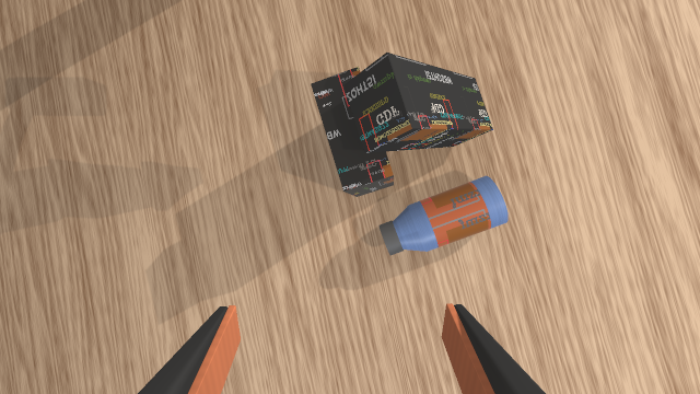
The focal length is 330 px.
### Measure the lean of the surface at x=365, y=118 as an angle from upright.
53 degrees.

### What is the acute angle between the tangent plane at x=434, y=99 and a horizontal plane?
53 degrees.

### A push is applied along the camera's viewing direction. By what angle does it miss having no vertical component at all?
82 degrees.

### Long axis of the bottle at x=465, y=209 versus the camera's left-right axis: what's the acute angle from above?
21 degrees.

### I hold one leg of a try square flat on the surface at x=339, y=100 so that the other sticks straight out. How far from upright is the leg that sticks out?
0 degrees.

